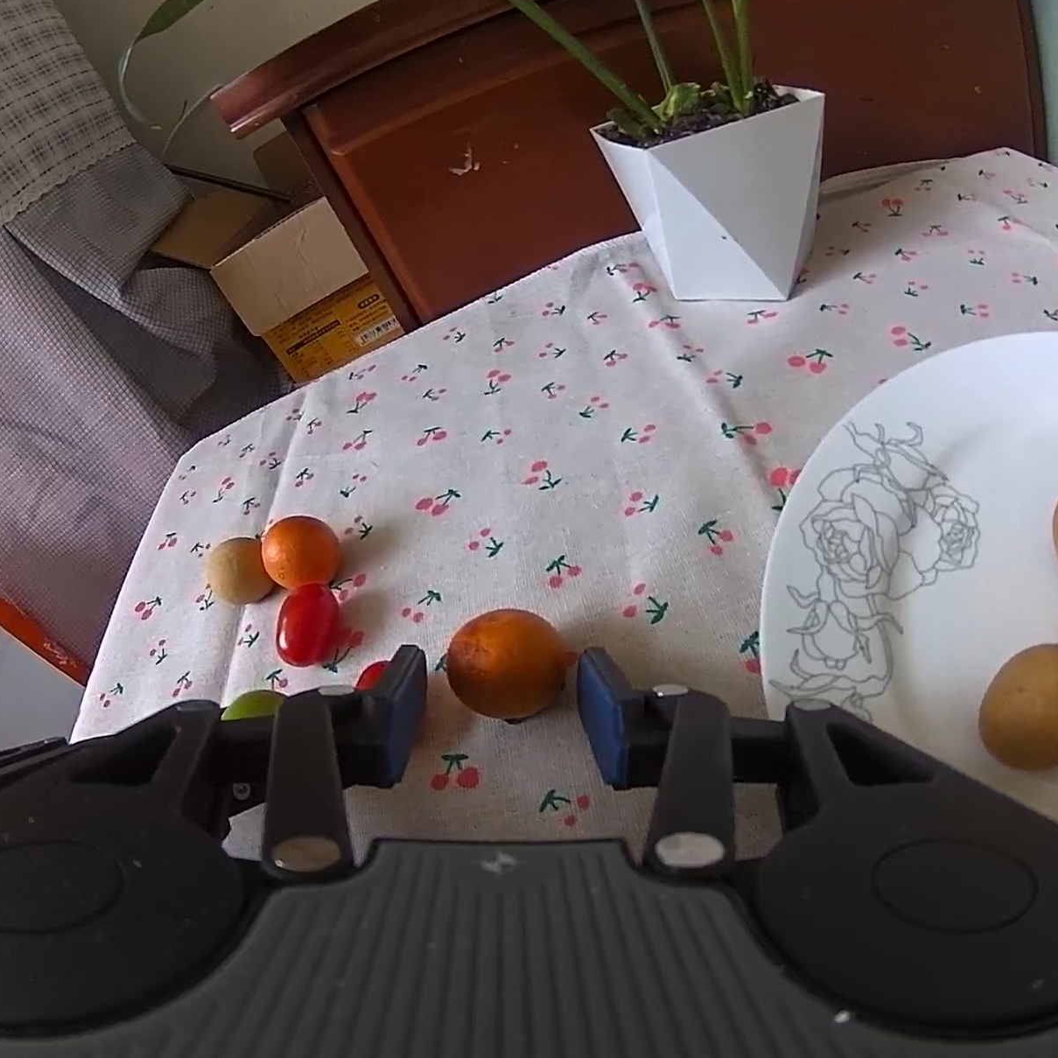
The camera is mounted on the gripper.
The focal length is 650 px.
[INFO] width of the brown fruit at [507, 661]: 3.0 cm
[INFO] the red cherry tomato at [309, 621] width: 2.2 cm
[INFO] range the small orange at [298, 550] to the brown fruit at [507, 661]: 10.6 cm
